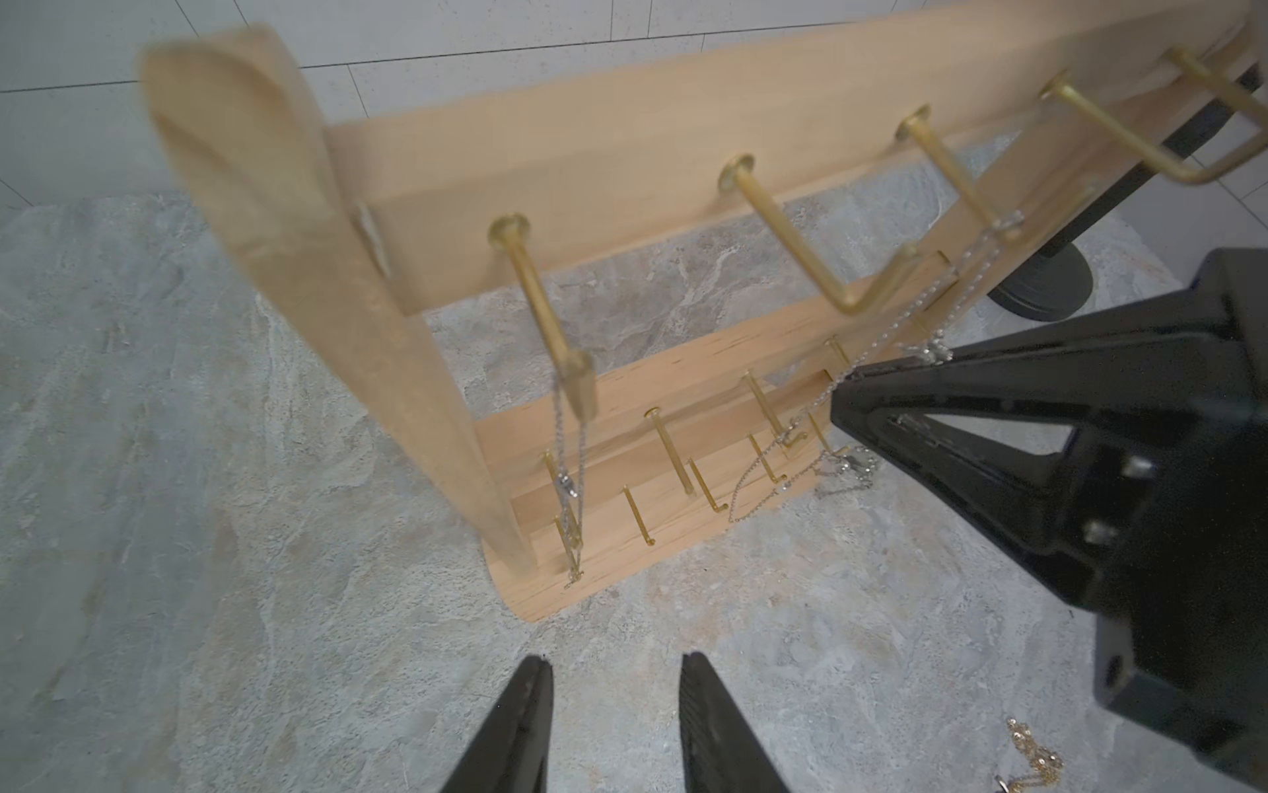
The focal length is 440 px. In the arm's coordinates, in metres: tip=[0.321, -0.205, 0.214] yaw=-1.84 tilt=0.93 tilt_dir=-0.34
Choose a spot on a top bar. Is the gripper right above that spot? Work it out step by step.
Top bar: pixel (687, 139)
Spot straight below the gripper: (585, 656)
Gap right in the image ≈ 0.003 m
Gap up in the image ≈ 0.066 m
Image right, in the arm's axes = (cos(yaw), sin(yaw)) = (cos(-1.84), sin(-1.84)) = (-0.266, -0.964)
Image up, in the arm's axes = (-sin(yaw), cos(yaw)) = (0.964, -0.266)
Move = gap right × image right + gap up × image up = 0.003 × (-0.266, -0.964) + 0.066 × (0.964, -0.266) = (0.063, -0.020) m
New position = tip + move = (0.321, -0.205) + (0.063, -0.020) = (0.384, -0.225) m
Length of the move = √(0.063² + (-0.020)²) = 0.066 m
Lined up (within 0.02 m)? 0.066 ≥ 0.02, so no
